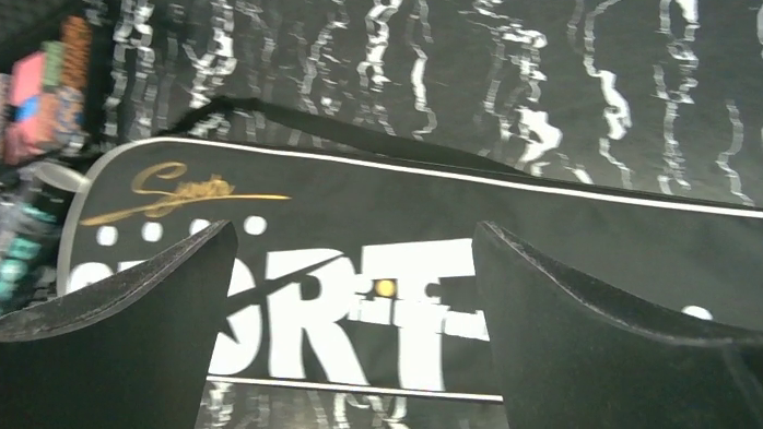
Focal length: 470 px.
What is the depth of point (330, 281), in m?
0.37
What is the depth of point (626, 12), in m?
0.34
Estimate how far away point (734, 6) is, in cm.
31.1
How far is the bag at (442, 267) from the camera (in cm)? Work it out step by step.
Actual size ≈ 18.1 cm
Edges: (416, 394), (466, 155)
Size in pixels = √((466 − 416)² + (394 − 155)²) = 244 px
Depth = focal length × actual size / size in pixels = 470 × 18.1 / 244 = 34.9 cm
